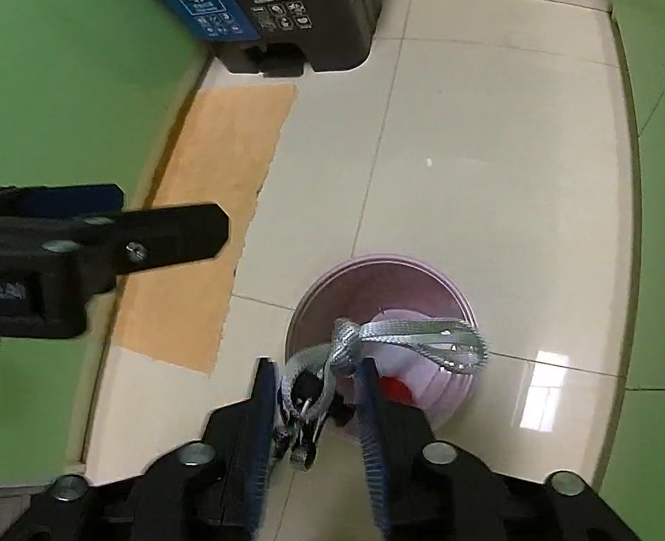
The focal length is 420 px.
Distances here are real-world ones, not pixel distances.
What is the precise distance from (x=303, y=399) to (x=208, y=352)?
65.9 centimetres

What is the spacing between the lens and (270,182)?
30.90 inches

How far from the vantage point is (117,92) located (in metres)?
0.695

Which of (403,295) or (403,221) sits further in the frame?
(403,221)

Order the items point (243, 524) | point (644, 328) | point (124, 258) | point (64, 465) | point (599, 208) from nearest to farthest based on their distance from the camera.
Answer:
point (243, 524), point (124, 258), point (644, 328), point (599, 208), point (64, 465)

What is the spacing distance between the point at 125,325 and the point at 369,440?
0.842m

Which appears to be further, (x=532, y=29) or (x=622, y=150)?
(x=532, y=29)

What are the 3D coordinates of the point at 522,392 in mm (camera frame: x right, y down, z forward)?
(285, 181, 566)

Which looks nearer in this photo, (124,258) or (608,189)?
(124,258)

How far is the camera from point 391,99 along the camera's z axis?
759 millimetres

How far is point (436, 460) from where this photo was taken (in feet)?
0.245

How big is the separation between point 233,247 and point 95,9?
0.541 metres

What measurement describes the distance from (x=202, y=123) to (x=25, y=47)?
45.5 cm

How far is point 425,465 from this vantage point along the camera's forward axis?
0.242 ft

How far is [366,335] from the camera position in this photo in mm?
128

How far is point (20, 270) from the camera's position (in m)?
0.071

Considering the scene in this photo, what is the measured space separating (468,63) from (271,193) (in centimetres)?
47.0

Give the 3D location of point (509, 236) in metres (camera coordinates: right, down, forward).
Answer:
(0.283, -0.053, 0.631)

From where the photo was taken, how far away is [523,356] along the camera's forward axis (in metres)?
0.579

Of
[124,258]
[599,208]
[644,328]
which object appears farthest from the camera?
[599,208]

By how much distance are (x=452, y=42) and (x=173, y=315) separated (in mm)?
789

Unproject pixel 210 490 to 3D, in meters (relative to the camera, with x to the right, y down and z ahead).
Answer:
(-0.023, 0.042, 0.070)

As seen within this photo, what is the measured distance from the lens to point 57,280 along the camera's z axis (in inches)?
2.83
